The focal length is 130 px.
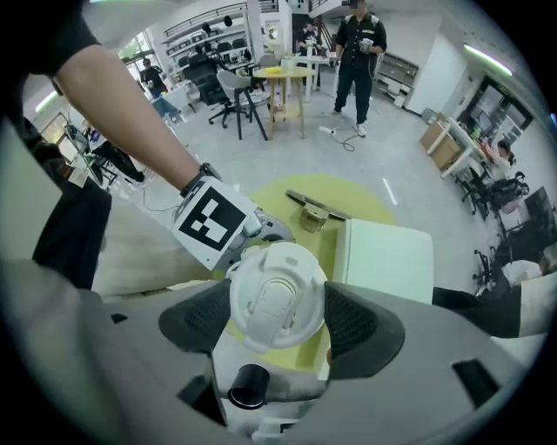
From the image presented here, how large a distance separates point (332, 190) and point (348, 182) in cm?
6.5

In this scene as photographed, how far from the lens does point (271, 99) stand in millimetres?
1050

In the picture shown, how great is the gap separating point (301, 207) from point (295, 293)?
26.6 centimetres

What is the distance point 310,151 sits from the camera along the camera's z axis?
133.1 centimetres

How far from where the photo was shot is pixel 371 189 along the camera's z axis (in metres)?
1.126

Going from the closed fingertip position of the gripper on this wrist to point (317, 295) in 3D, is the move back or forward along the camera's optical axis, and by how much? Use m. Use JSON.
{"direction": "back", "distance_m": 0.020}

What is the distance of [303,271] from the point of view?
90 millimetres

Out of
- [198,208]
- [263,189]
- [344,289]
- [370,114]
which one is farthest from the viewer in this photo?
[370,114]

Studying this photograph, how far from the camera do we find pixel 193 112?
82.76 inches

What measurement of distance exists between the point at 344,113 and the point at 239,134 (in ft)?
5.598

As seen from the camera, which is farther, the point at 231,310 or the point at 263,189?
the point at 263,189

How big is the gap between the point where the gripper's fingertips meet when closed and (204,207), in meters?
0.090

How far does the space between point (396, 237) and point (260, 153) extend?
1.455 meters

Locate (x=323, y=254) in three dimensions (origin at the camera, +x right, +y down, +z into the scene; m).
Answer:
(0.100, 0.079, 0.280)

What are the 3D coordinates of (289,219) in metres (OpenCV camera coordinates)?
(0.026, 0.001, 0.325)

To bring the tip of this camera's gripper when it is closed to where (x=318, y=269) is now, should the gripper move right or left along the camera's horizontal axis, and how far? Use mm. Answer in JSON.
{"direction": "right", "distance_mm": 36}

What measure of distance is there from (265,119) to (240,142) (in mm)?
593

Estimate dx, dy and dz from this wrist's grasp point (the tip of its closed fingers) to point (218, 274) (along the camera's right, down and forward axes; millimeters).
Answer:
(-135, 77, 173)

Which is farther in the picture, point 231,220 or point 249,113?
point 249,113

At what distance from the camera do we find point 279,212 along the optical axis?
0.334 metres

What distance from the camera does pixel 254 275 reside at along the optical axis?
0.300 ft

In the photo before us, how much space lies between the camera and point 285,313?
0.083 m

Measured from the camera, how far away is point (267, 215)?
18.8 cm

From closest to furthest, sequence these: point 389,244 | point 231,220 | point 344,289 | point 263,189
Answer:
point 344,289, point 231,220, point 389,244, point 263,189

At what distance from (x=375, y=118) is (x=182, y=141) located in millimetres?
3300

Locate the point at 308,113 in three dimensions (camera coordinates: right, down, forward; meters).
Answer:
(0.451, -1.612, 1.648)

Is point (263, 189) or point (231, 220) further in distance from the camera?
point (263, 189)
